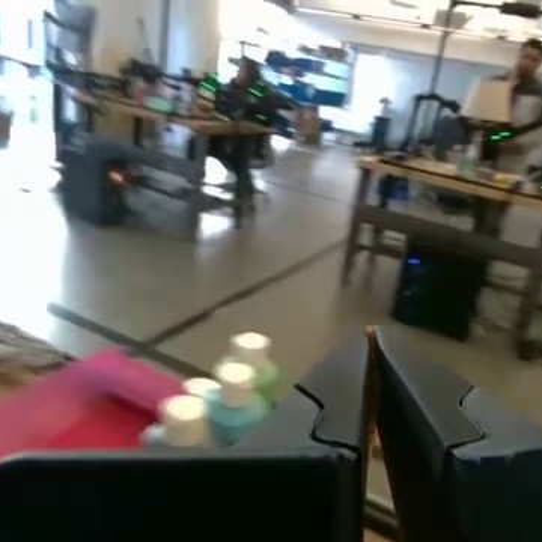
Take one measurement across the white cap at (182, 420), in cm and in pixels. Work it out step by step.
True size: about 2.7 cm
Edge pixels: (162, 422), (205, 418)
Size in the image = sqrt((205 - 162)^2 + (422 - 418)^2) = 43 px
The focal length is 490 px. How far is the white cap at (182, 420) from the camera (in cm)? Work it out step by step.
Distance from the camera = focal length * true size / size in the image = 490 * 2.7 / 43 = 30.8 cm
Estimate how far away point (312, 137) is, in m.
5.254
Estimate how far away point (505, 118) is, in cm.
258.7
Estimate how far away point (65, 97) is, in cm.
392.6
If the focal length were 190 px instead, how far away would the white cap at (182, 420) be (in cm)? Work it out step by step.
Distance from the camera = focal length * true size / size in the image = 190 * 2.7 / 43 = 11.9 cm
